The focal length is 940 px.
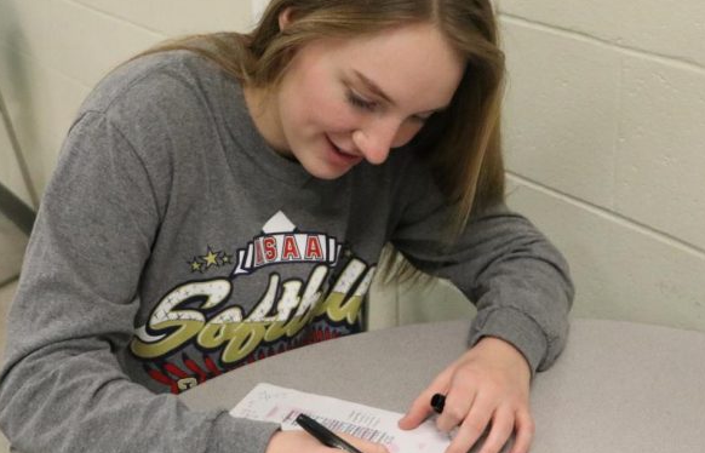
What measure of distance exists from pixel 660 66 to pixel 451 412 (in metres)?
0.48

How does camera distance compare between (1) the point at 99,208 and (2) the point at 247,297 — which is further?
(2) the point at 247,297

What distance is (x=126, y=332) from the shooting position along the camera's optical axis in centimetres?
95

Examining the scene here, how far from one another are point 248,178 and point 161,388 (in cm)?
28

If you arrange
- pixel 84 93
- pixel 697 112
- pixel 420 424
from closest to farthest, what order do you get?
pixel 420 424, pixel 697 112, pixel 84 93

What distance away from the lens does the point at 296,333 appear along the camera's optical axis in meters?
1.21

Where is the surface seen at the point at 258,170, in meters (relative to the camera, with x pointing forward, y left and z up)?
(1.08, 0.11, 0.06)

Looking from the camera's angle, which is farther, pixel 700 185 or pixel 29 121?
pixel 29 121

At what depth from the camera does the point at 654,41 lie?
1.07 m

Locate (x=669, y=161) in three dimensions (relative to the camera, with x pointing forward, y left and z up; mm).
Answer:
(1117, -372, 76)

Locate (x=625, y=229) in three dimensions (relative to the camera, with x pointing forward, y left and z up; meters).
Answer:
(1.21, -0.35, 0.00)

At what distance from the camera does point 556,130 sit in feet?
4.10

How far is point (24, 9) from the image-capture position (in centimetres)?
265

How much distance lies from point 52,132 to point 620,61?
2.01m

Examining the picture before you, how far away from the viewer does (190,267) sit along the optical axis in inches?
41.8

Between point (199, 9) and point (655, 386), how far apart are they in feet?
4.16

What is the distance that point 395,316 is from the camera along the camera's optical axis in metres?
1.75

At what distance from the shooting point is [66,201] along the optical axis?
910 millimetres

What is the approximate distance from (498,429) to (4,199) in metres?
2.72

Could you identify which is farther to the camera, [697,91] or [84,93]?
[84,93]

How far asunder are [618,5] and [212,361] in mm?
640

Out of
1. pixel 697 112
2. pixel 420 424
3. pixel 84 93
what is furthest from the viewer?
pixel 84 93

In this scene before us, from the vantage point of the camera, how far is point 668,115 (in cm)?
110
